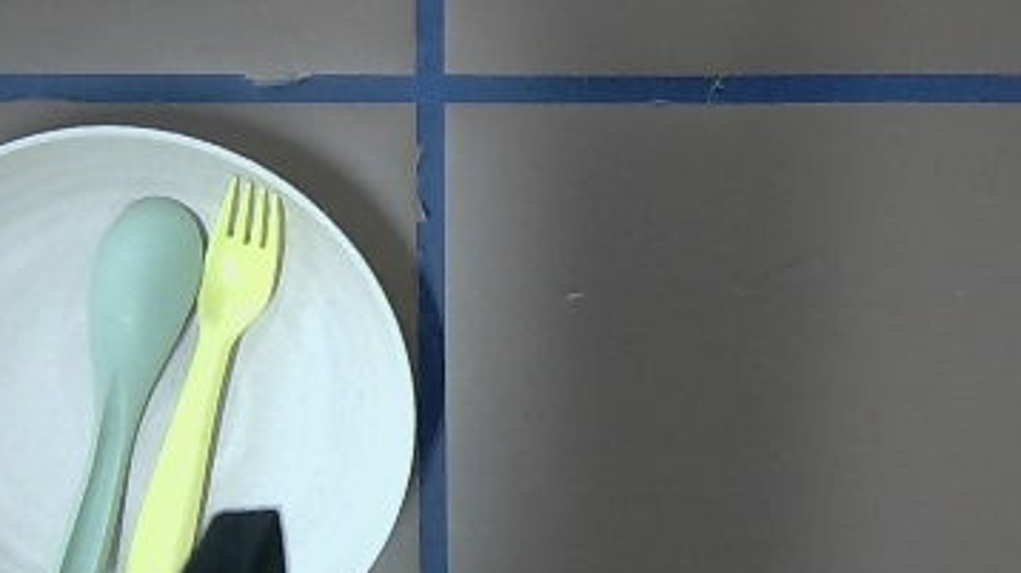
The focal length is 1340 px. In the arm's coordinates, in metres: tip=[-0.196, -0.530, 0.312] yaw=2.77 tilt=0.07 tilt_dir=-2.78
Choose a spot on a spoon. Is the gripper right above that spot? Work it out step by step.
Spoon: at (149, 263)
Where the gripper would land: (594, 189)
Error right in the image ~ -0.152 m
Error up in the image ~ -0.021 m
Image right, in the arm's axes = (cos(yaw), sin(yaw)) = (cos(2.77), sin(2.77)) = (-0.932, 0.363)
Image up, in the arm's axes = (-sin(yaw), cos(yaw)) = (-0.363, -0.932)
Move = error right * image right + error up * image up = -0.152 * (-0.932, 0.363) + (-0.021) * (-0.363, -0.932) = (0.149, -0.036) m
New position = tip + move = (-0.196, -0.530) + (0.149, -0.036) = (-0.047, -0.566) m
Length of the move = sqrt(0.149**2 + (-0.036)**2) = 0.153 m
Lined up (within 0.02 m)? 0.153 >= 0.02, so no
